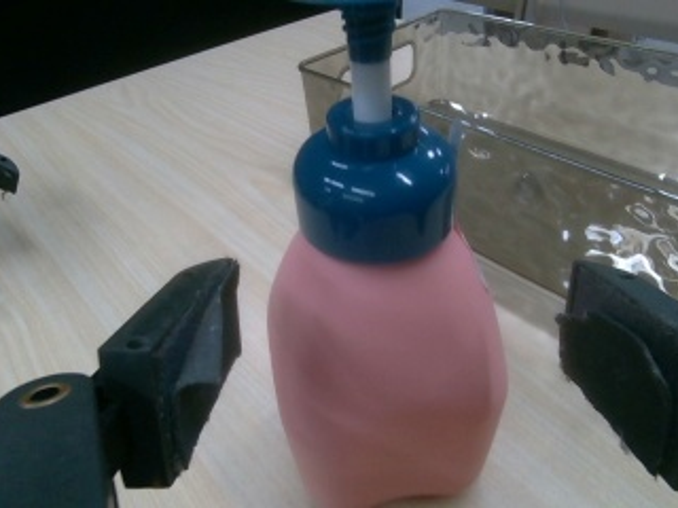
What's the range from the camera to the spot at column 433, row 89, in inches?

15 inches

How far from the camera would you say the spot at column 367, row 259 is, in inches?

4 inches

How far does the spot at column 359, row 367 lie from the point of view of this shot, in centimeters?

11 centimeters

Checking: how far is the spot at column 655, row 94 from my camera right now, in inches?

11 inches

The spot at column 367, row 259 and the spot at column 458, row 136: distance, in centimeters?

14 centimeters

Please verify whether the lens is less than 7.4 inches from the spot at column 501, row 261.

No

